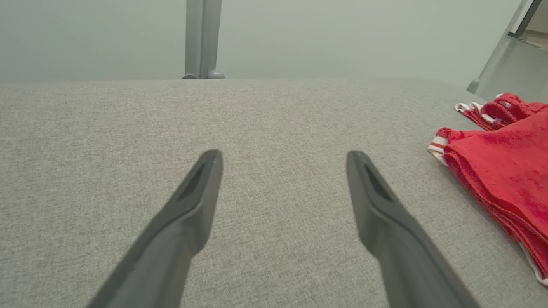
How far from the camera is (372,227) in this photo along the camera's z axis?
3.45 inches

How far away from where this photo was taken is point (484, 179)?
26.2cm

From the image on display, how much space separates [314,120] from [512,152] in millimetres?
189

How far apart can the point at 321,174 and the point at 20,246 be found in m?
0.200

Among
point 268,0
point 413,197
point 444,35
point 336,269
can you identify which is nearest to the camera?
point 336,269

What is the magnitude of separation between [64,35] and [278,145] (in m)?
0.458

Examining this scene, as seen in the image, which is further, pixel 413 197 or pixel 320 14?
pixel 320 14

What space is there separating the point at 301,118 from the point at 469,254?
18.9 centimetres

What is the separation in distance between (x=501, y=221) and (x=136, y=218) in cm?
27.7

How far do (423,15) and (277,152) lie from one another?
69.9 centimetres

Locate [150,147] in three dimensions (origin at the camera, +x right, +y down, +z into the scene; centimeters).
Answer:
(-9.6, -0.6, 24.2)

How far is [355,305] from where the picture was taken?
6.91 inches

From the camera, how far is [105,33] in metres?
0.524

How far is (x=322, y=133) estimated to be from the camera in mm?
307

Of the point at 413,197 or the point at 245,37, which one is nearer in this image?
the point at 413,197

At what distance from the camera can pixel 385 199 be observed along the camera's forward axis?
0.292 ft

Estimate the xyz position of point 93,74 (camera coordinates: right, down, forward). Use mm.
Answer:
(-330, -145, 556)

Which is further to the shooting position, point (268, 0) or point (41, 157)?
point (268, 0)

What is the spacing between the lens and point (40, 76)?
0.519 metres

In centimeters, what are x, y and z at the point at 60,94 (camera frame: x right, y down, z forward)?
(-20.2, -5.6, 28.7)

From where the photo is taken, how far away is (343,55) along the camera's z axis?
73.7 centimetres

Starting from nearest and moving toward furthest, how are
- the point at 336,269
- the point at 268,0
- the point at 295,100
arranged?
the point at 336,269 → the point at 295,100 → the point at 268,0

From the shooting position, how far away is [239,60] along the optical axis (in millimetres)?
653
